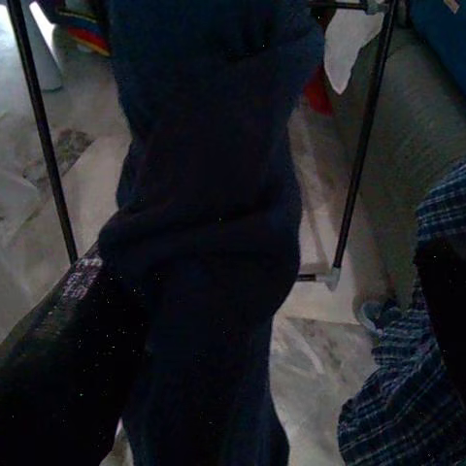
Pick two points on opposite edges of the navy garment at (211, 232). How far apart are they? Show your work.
Physical span ≈ 3.4 cm
Edge pixels: (103, 229), (297, 235)
Apparent span = √((297 - 103)² + (235 - 229)²) = 194 px
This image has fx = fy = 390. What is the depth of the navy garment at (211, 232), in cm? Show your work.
Distance = focal length × physical span / apparent span = 390 × 3.4 / 194 = 6.8 cm
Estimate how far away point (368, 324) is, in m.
0.838
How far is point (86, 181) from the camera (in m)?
1.004
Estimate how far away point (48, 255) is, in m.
0.875
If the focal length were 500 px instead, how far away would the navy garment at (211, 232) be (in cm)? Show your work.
Distance = focal length × physical span / apparent span = 500 × 3.4 / 194 = 8.8 cm
